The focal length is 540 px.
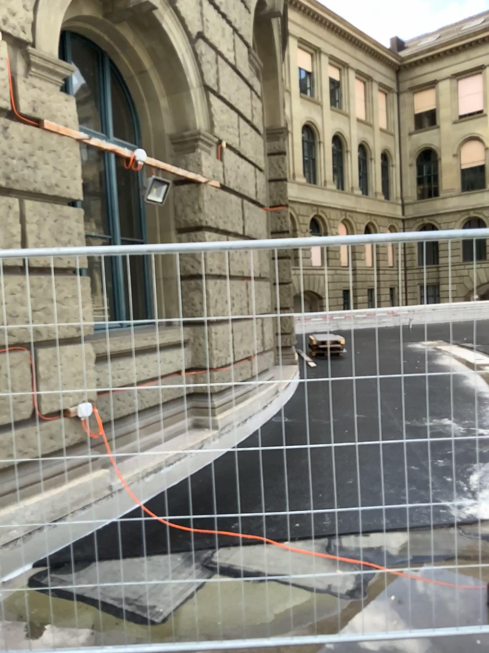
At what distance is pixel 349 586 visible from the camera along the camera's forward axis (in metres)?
3.09

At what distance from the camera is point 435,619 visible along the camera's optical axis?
2.81m

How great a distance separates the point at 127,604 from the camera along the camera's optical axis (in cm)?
301

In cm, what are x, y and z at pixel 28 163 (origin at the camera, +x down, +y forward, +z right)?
(-108, 361, -146)

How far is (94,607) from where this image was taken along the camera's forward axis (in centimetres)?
302

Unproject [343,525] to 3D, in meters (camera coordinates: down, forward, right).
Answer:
(1.41, 3.78, 0.69)

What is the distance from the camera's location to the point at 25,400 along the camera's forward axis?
352cm

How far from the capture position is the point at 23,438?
354 centimetres

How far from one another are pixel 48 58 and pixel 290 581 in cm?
383

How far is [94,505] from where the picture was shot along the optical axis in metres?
3.93

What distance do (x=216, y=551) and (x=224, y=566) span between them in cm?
22

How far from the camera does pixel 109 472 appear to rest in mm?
4074

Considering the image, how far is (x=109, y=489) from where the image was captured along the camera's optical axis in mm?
4039

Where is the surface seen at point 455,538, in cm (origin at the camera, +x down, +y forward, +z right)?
(139, 348, 137)

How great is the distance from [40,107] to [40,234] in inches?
34.8
